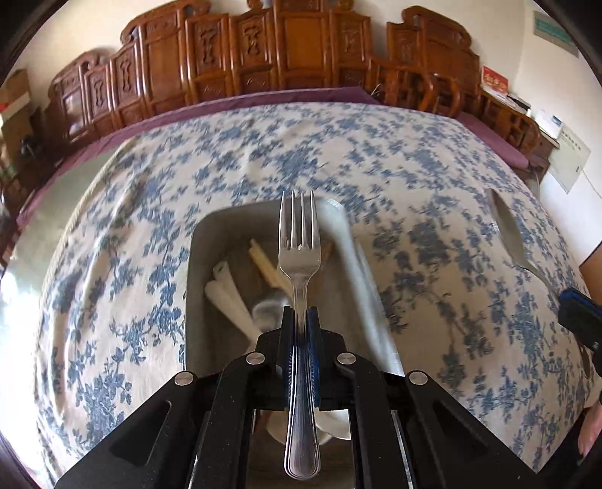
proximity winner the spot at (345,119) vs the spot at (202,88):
the spot at (345,119)
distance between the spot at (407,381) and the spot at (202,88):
1284 millimetres
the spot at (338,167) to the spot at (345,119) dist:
205 millimetres
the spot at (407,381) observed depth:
63 millimetres
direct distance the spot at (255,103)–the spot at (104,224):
805 millimetres
